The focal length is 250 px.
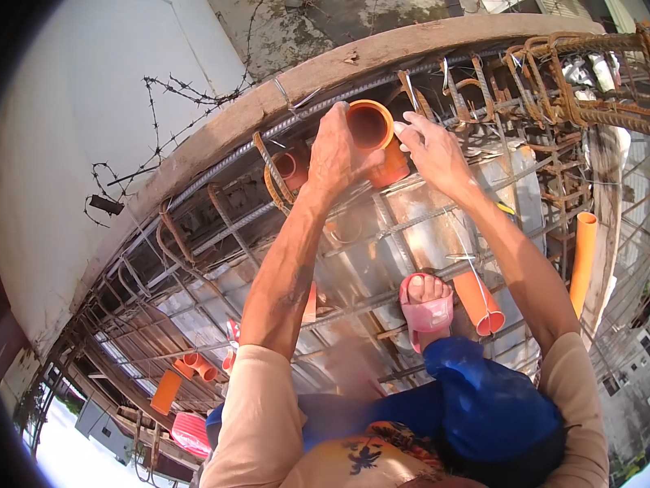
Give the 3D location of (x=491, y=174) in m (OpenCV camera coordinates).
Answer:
(0.305, -0.132, 0.378)

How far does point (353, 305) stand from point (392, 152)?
0.304 metres

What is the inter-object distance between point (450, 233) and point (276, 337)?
1.252 ft

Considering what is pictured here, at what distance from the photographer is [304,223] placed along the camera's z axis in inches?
12.83

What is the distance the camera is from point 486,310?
42.8 centimetres

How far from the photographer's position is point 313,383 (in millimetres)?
662

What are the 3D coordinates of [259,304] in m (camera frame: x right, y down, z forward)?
(-0.077, 0.069, 0.277)

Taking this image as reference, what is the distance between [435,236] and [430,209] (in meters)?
0.055

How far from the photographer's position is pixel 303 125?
550 mm

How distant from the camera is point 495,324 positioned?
42.3 cm

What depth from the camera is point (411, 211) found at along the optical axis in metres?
0.429

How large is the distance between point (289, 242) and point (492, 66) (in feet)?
1.607

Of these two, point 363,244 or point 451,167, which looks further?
point 363,244

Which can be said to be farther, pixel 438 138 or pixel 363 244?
pixel 363 244

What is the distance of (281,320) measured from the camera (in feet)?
0.920

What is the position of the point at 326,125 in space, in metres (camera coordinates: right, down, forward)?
(-0.002, -0.165, 0.324)

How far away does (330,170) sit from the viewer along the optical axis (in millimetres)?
336

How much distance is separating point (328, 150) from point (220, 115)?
18.0cm

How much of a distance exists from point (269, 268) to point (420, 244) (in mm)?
300

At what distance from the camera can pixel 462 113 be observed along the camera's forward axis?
31.0 centimetres
